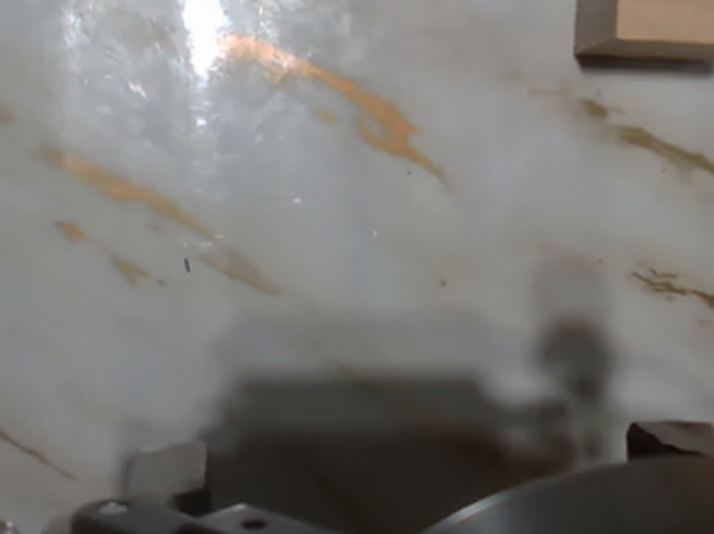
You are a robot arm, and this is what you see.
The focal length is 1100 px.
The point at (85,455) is 0 millimetres above the table.
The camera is 426 millimetres above the table.
